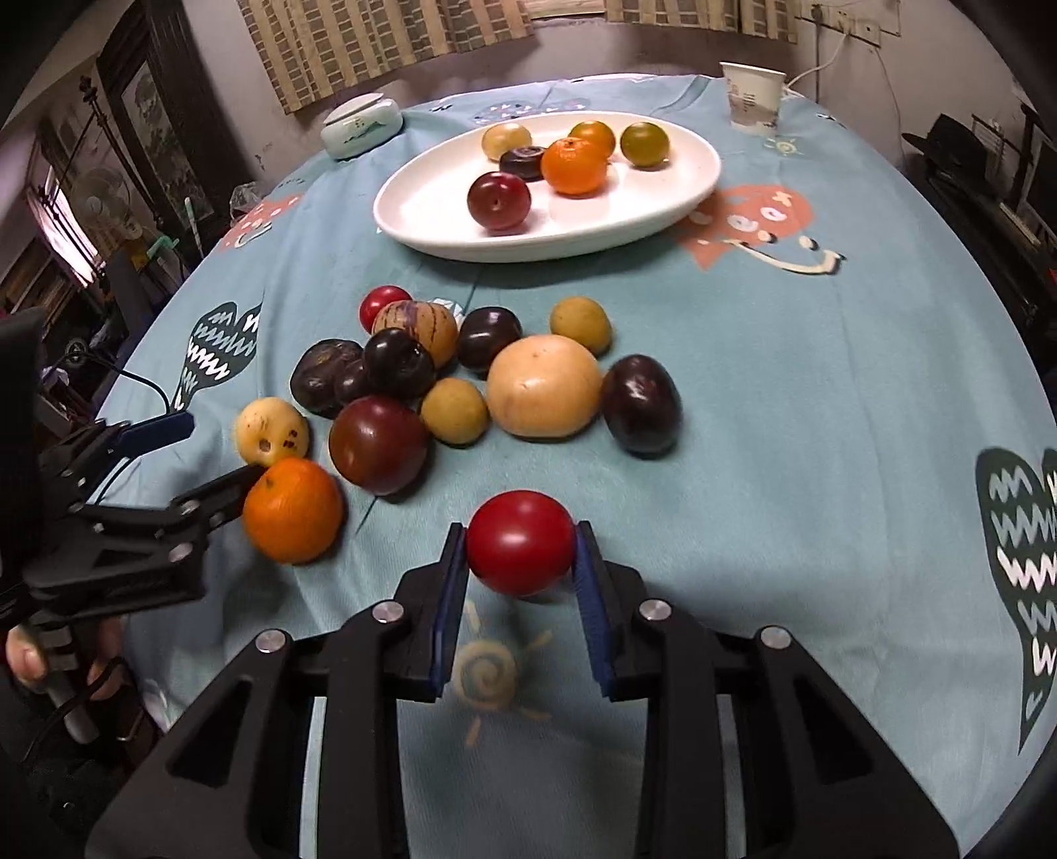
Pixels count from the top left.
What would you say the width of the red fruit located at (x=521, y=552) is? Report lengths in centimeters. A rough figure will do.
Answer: 3
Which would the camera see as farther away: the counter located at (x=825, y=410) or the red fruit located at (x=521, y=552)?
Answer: counter
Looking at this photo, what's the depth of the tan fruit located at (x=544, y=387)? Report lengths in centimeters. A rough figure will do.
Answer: 15
